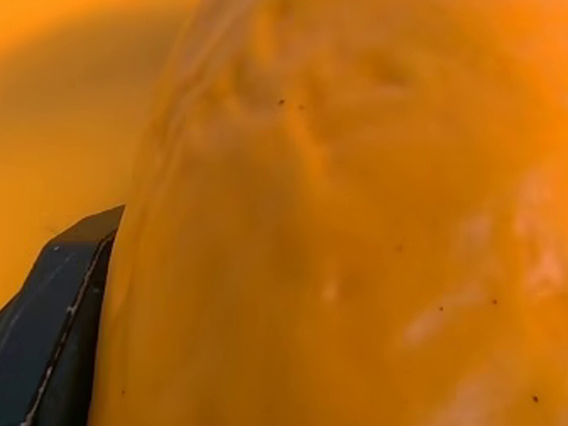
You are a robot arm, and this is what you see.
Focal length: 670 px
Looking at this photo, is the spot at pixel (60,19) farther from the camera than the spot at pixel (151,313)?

yes

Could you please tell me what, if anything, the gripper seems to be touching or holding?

Possibly a smooth, rounded orange object

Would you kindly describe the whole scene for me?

A smooth, shiny orange shape with a few small dark specks fills most of the view, with a plainer orange area behind it at the left. A dark, angular piece, probably a gripper finger, comes in from the lower left. The view is so close that it's hard to say what the orange object is.

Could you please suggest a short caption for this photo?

Close-up of a glossy orange surface

